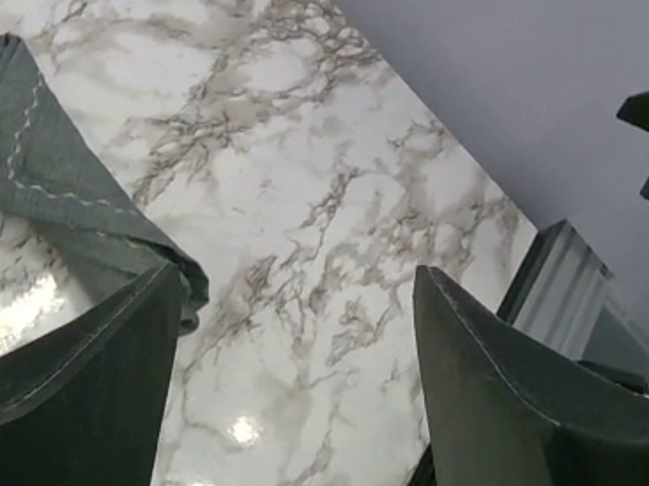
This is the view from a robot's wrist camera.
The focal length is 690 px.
Q1. What's the range from the camera to the spot at pixel (340,152) in cm?
A1. 67.5 cm

Q2. What's the range from the camera to the spot at pixel (46,78) in cm?
A2. 53.1 cm

Q3. What's the range from the camera to the spot at pixel (214,113) in cm?
A3. 60.8 cm

Q4. What's the range from the camera to the spot at pixel (439,294) in cm?
A4. 12.7 cm

Q5. What's the range from the camera to the spot at pixel (432,357) in cm?
A5. 12.9 cm

Q6. What's the range from the camera to the spot at pixel (467,25) in cm?
A6. 72.9 cm

Q7. Work out how far the spot at pixel (227,75) is from the camera's viewpoint. (in cm)
A7. 63.3 cm

Q8. Could you work out the distance between the spot at pixel (432,357) and the spot at pixel (214,113) in cm?
A8. 51.1 cm

